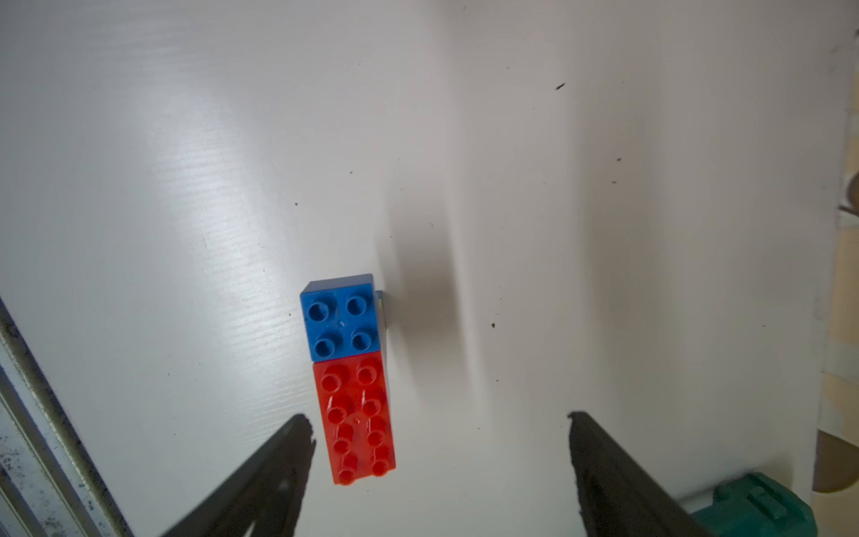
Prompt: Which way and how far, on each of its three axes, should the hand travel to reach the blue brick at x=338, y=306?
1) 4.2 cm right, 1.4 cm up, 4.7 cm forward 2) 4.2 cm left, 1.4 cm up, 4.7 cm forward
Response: 2) 4.2 cm left, 1.4 cm up, 4.7 cm forward

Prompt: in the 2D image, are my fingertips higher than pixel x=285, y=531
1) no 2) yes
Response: 2) yes

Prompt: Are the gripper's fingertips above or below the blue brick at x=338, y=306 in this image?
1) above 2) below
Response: 2) below

